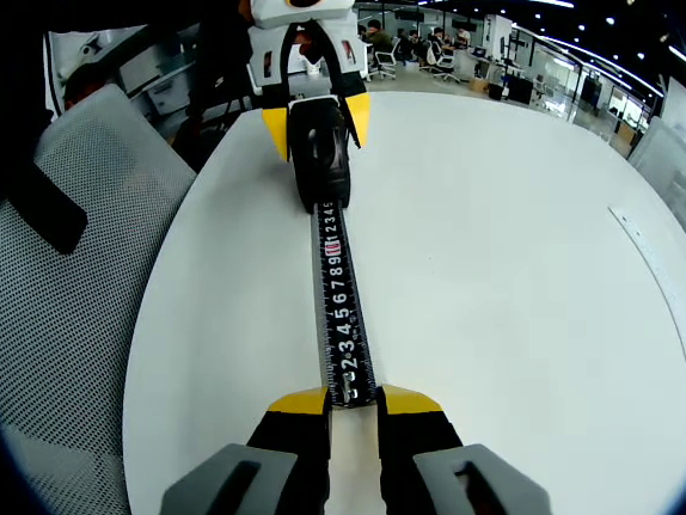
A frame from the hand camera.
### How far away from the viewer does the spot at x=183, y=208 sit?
24.8 centimetres

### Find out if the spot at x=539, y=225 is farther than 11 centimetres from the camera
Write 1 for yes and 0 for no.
1

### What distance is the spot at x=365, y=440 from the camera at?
10.5 centimetres

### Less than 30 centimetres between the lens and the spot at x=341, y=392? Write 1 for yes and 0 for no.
1

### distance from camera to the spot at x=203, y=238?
21.1 centimetres

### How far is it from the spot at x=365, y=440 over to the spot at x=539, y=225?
24.1 centimetres

